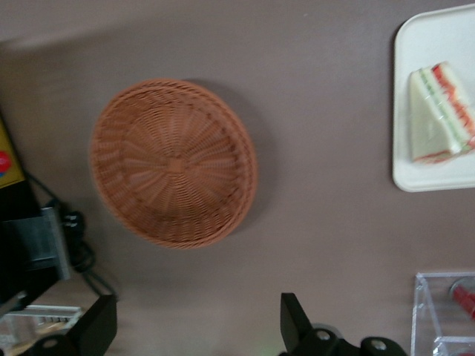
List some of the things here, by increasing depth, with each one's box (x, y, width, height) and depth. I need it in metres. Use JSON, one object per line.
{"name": "sandwich", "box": [410, 62, 65, 101], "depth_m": 0.392}
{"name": "white tray", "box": [393, 4, 82, 188], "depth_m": 0.419}
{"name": "brown wicker basket", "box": [91, 79, 167, 169], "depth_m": 0.525}
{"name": "clear plastic box", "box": [411, 273, 64, 83], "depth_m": 0.553}
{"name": "clear plastic box", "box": [0, 305, 82, 51], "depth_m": 0.717}

